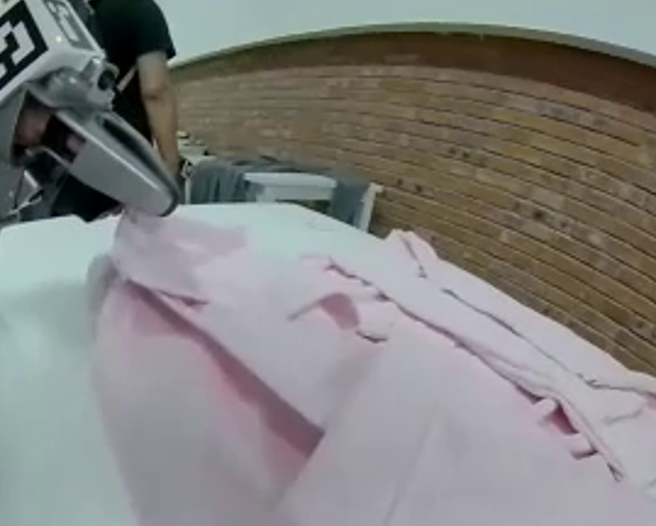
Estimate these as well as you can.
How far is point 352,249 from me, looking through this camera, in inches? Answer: approximately 23 inches
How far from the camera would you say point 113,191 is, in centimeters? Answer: approximately 25 centimeters
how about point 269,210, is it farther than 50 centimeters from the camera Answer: yes
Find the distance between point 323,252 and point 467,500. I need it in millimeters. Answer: approximately 416 millimeters
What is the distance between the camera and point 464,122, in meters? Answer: approximately 1.52 meters
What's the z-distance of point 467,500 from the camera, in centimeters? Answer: approximately 15 centimeters
